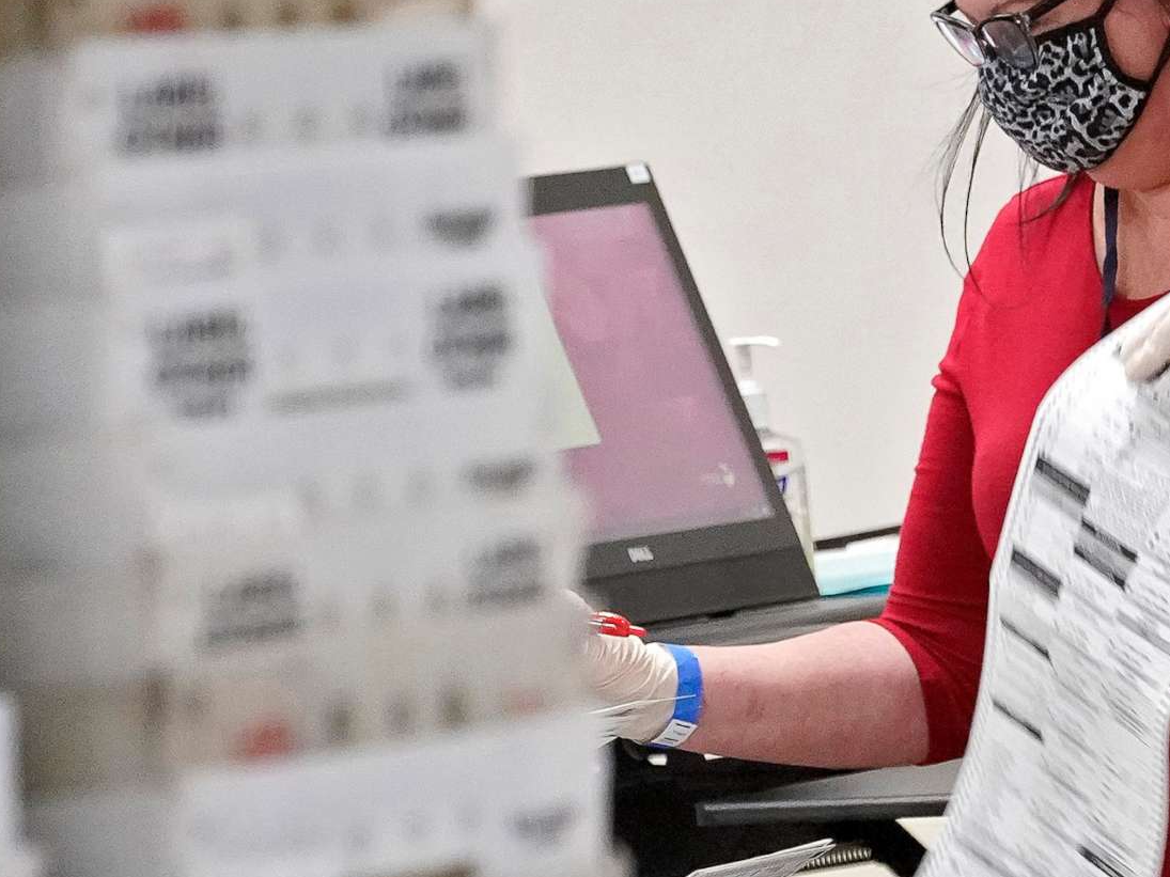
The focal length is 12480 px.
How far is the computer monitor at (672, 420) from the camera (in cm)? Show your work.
Edges: (638, 162), (707, 616)
True size ~ 27.5 cm
Size in pixels = sqrt((707 - 638)**2 + (616 - 162)**2) = 459 px
Distance from the camera = focal length * true size / size in pixels = 12480 * 27.5 / 459 = 747.7 cm
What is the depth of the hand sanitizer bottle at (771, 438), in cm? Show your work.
Edges: (756, 335), (803, 547)
True size ~ 13.4 cm
Size in pixels = sqrt((803 - 756)**2 + (547 - 335)**2) = 217 px
Distance from the camera = focal length * true size / size in pixels = 12480 * 13.4 / 217 = 770.7 cm
